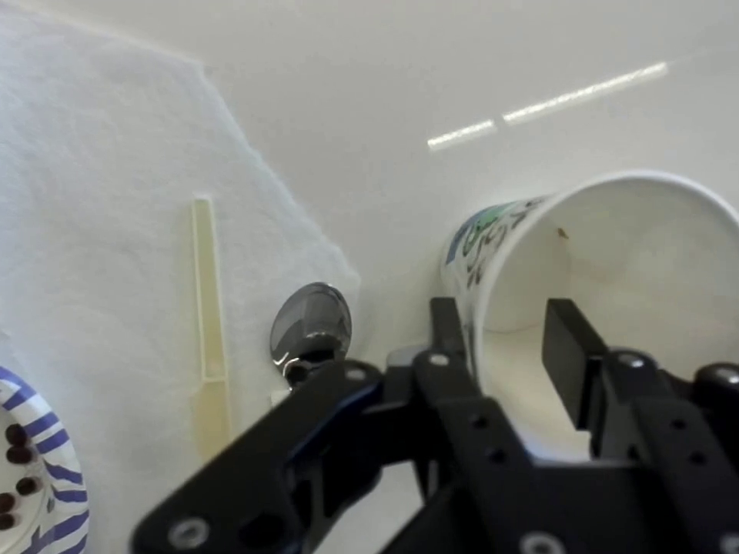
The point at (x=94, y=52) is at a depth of 0.23 meters.
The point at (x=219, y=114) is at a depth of 0.24 meters.
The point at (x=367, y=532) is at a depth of 0.28 meters.
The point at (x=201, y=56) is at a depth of 0.24 meters.
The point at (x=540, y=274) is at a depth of 0.26 meters.
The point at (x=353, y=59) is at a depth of 0.24 meters.
